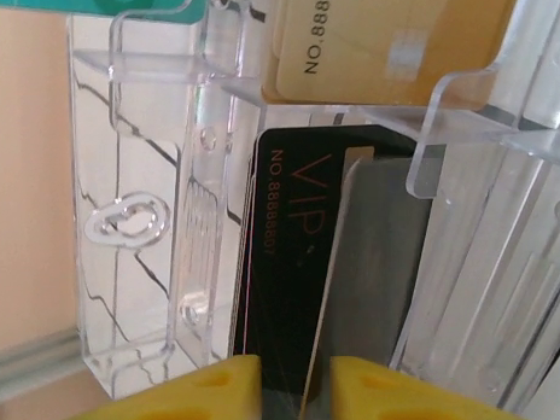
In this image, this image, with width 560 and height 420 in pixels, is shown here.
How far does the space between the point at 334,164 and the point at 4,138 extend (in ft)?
1.377

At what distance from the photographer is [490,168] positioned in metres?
0.139

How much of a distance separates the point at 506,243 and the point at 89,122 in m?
0.346

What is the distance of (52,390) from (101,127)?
1.106 feet

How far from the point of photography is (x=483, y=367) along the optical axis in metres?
0.155

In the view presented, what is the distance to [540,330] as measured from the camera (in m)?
0.139

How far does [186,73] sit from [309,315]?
194 mm

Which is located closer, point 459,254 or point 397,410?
point 397,410

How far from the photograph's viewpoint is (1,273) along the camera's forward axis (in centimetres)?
49.1

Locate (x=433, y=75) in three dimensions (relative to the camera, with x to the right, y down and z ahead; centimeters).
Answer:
(3.6, -3.2, 11.1)

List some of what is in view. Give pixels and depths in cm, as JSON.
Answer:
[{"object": "black VIP card", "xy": [285, 262], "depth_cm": 9.9}, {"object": "orange-tan card", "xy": [388, 10], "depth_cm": 9.8}]

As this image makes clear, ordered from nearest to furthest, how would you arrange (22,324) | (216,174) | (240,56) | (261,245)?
1. (261,245)
2. (240,56)
3. (216,174)
4. (22,324)

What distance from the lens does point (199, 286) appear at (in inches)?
11.76

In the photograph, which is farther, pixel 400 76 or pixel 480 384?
pixel 480 384

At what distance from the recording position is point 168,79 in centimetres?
27.8

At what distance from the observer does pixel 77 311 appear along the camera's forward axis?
1.769ft

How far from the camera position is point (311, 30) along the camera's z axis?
95 mm

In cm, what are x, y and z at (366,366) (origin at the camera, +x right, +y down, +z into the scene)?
(1.5, 2.8, 8.5)
